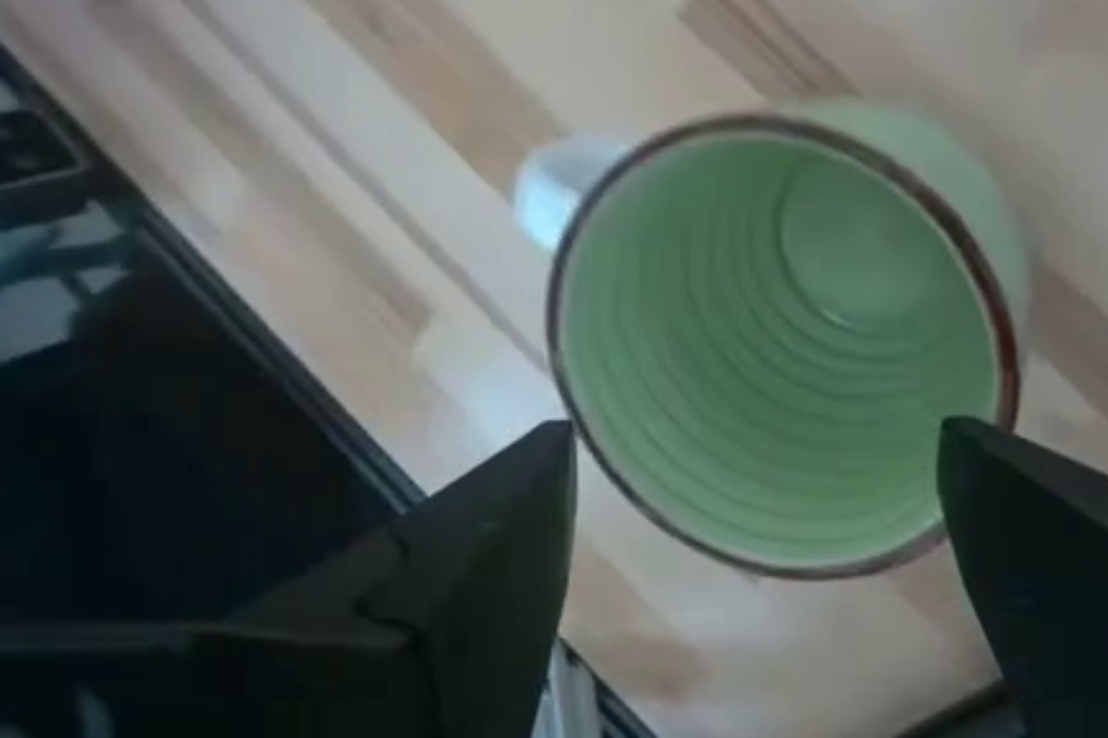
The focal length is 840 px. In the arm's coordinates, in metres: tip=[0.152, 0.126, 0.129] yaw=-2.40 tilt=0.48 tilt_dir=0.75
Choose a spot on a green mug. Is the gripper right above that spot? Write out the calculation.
Green mug: at (870, 313)
Going straight down, the gripper lands at: (931, 241)
Error right in the image ≈ -0.012 m
Error up in the image ≈ -0.020 m
Image right, in the arm's axes = (cos(yaw), sin(yaw)) = (cos(-2.40), sin(-2.40)) = (-0.737, -0.675)
Image up, in the arm's axes = (-sin(yaw), cos(yaw)) = (0.675, -0.737)
Move = error right × image right + error up × image up = -0.012 × (-0.737, -0.675) + (-0.020) × (0.675, -0.737) = (-0.005, 0.023) m
New position = tip + move = (0.152, 0.126) + (-0.005, 0.023) = (0.147, 0.149) m
Length of the move = √((-0.005)² + 0.023²) = 0.024 m
Lined up (within 0.02 m)? 0.024 ≥ 0.02, so no
